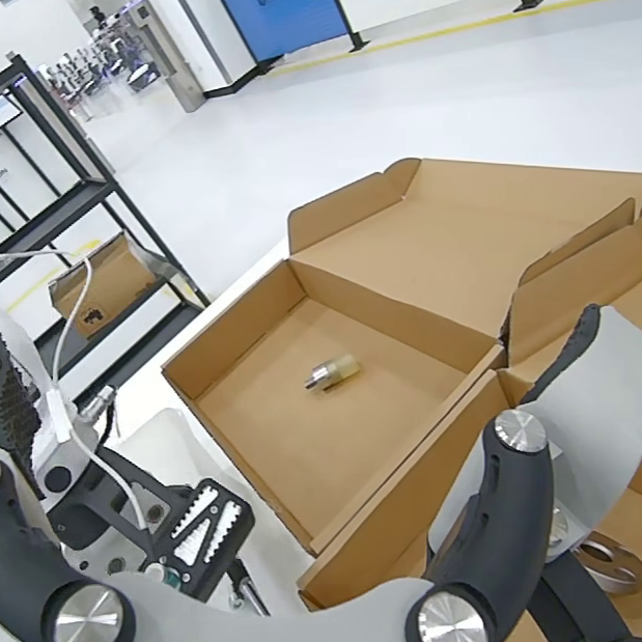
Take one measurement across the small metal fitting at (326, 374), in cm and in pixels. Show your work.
Actual span ≈ 5.9 cm
Edge pixels: (305, 386), (356, 360)
Span in the image = √((356 − 305)² + (386 − 360)²) = 57 px
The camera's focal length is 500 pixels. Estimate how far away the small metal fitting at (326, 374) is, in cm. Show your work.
Depth = focal length × actual span / span in the image = 500 × 5.9 / 57 = 51.8 cm
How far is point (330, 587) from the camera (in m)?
0.324
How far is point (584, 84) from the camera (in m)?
1.911
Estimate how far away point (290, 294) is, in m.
0.651
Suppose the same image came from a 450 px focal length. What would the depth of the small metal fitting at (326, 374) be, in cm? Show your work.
Depth = focal length × actual span / span in the image = 450 × 5.9 / 57 = 46.6 cm
